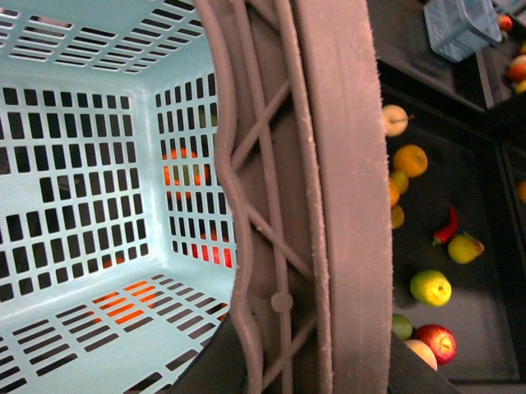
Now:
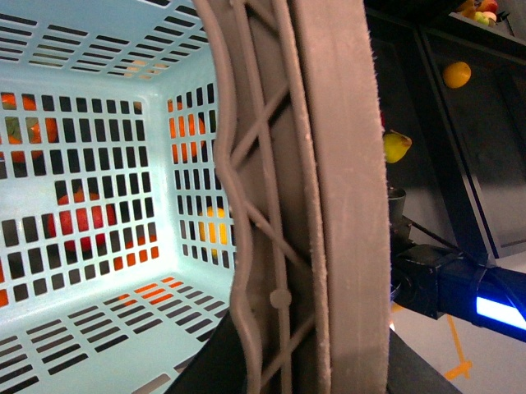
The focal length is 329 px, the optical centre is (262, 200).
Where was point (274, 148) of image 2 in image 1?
moved
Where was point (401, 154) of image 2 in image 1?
[471, 257]
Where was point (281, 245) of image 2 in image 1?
moved
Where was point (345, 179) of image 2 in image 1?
moved
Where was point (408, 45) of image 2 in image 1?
[487, 157]
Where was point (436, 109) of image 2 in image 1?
[509, 221]
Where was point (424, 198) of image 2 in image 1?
[486, 304]
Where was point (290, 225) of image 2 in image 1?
moved
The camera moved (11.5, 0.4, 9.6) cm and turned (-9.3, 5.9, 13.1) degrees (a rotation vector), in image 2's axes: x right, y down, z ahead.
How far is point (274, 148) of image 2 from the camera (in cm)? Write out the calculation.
Same point in image 1: it moved, so can't triangulate
Depth by eye ≈ 7.2 cm
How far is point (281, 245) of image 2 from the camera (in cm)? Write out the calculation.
Same point in image 1: it moved, so can't triangulate
Depth by eye ≈ 7.0 cm
